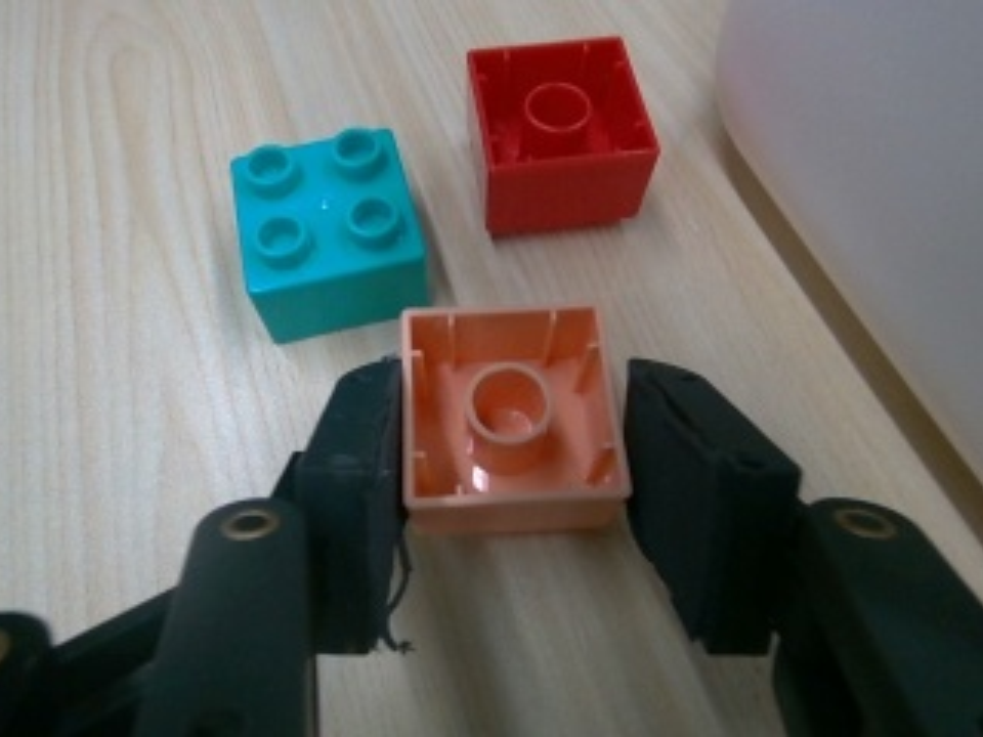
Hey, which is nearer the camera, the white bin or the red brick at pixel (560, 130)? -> white bin
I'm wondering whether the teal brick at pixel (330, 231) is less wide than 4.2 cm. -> Yep.
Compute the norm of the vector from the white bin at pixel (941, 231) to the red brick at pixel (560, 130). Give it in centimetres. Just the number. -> 6.3
